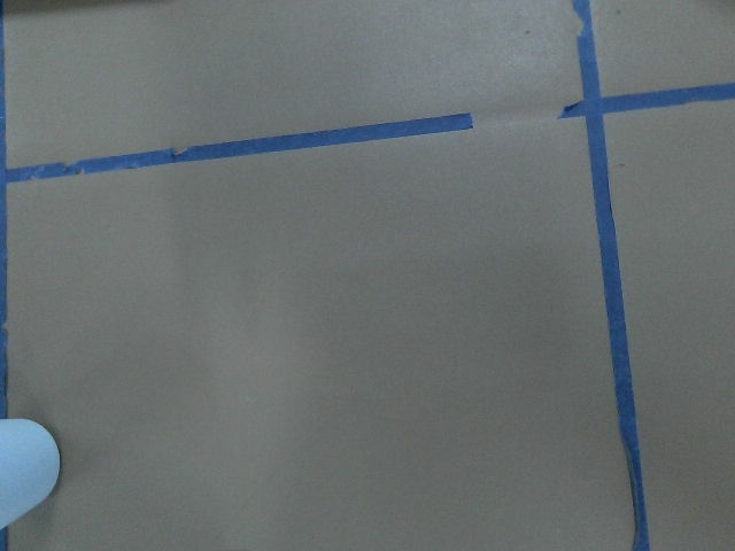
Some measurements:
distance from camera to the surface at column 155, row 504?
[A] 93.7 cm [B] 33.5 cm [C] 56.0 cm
B
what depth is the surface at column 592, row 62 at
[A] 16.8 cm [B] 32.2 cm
B
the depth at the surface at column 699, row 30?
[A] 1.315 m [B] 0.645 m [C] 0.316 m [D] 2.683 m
C
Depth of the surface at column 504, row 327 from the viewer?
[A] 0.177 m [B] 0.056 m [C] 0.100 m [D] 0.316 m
D
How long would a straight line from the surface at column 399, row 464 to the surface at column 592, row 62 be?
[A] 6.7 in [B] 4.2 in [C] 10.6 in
C
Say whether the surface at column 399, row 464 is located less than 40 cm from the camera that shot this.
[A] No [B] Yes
B
